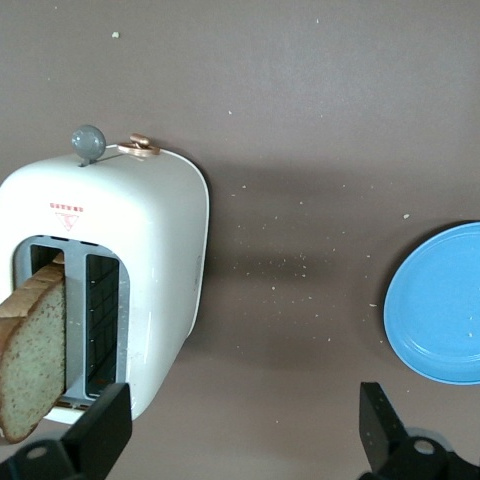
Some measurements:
If this photo were printed on thin paper and held up to a light, would the bread at pixel 13,377 look to the right or left of the toaster at pixel 124,214 when seen from the front?
A) right
B) left
=> B
Facing the camera, which way do I nudge the toaster at pixel 124,214 so it gets nearer the bread at pixel 13,377, my left or right?
A) right
B) left
=> A
If the robot must leave behind whichever item appears nearer the bottom of the photo, which of the toaster at pixel 124,214 or the bread at pixel 13,377 does it take?
A) the toaster
B) the bread
=> A
